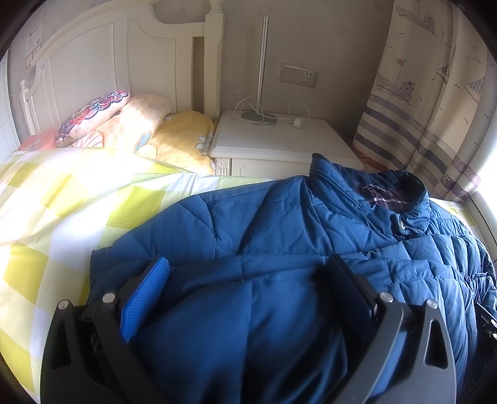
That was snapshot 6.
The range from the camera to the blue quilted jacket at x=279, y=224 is 155mm.
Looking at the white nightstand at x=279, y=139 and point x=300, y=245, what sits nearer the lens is point x=300, y=245.
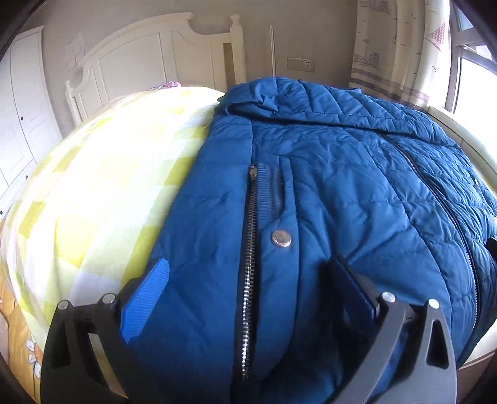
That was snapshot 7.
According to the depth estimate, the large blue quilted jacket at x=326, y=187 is 146mm from the camera.
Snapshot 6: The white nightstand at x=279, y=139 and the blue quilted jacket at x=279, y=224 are 526mm apart.
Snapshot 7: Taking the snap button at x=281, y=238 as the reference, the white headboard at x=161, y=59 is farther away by 752mm.
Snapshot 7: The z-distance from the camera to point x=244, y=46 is 849mm.
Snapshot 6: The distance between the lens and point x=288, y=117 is 790mm.
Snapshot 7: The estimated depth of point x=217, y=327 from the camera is 82mm.
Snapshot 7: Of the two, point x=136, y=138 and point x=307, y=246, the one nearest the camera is point x=307, y=246.
